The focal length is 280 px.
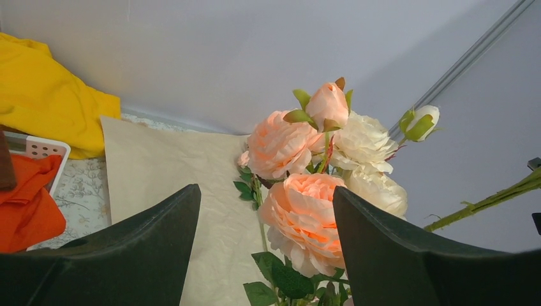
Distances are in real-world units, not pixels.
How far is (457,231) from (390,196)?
31.48 inches

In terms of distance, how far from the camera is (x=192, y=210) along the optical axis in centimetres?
13.7

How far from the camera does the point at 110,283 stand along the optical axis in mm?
66

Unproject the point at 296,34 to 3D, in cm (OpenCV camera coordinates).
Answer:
(6.7, -32.3, 72.3)

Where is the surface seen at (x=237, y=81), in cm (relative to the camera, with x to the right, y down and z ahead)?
(-9.7, -21.3, 78.2)

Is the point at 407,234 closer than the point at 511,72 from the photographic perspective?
Yes

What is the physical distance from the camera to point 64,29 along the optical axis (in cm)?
58.9

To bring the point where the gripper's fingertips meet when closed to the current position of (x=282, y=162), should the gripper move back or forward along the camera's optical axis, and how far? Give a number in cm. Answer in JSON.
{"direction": "forward", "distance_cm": 4.2}

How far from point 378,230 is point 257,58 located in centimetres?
72.3

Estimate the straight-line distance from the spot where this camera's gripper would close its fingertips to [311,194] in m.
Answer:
0.05

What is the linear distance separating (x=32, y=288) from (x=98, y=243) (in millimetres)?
24

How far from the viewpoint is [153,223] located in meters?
0.09

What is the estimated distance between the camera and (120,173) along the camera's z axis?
1.860 ft

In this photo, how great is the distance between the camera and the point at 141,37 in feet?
2.10

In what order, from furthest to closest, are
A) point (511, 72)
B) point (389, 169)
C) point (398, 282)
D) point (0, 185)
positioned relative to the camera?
point (511, 72) > point (0, 185) > point (389, 169) > point (398, 282)

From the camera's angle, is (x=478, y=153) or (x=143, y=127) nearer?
(x=143, y=127)

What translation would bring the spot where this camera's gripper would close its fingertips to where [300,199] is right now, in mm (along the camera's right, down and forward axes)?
(21, 10, 30)

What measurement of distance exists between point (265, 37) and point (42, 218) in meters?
0.60

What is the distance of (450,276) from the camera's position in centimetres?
5.4

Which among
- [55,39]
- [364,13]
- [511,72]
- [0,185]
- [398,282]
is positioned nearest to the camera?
[398,282]

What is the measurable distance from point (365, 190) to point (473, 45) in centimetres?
95.5

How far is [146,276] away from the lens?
85 millimetres

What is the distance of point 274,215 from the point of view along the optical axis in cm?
18.5

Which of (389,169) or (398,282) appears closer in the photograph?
(398,282)

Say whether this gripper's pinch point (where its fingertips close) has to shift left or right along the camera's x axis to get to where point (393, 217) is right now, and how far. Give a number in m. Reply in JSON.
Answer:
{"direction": "right", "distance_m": 0.047}

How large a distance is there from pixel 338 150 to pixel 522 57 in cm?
90.9

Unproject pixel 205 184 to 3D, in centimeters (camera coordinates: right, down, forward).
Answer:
(-16.9, 7.3, 69.6)
